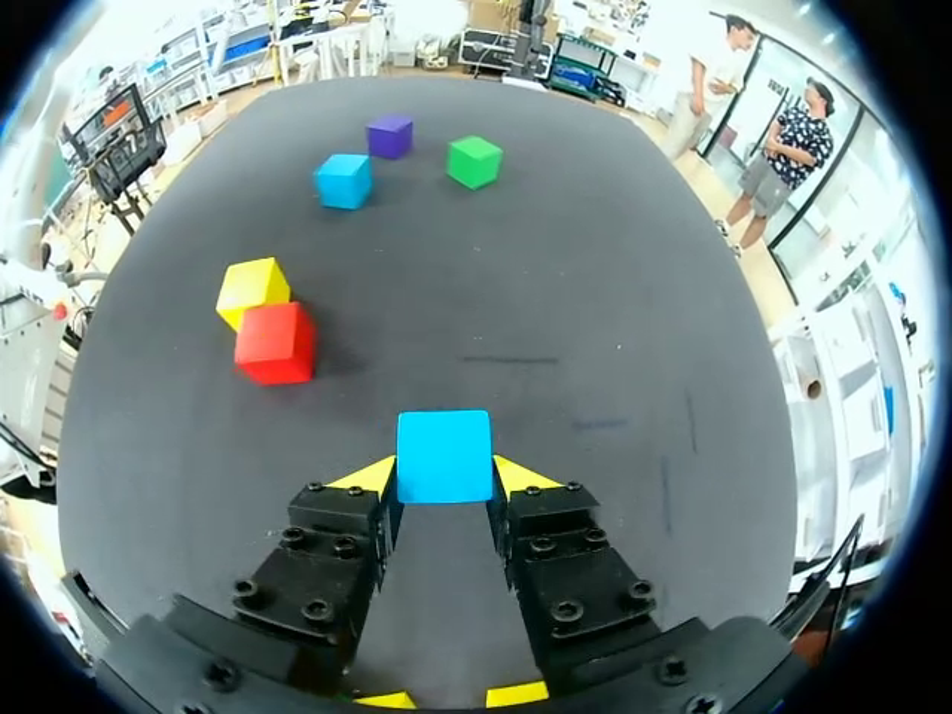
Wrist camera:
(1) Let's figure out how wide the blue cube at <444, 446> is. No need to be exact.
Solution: 3 centimetres
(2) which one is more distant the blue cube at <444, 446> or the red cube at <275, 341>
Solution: the red cube
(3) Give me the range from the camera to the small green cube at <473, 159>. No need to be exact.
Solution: 20 centimetres
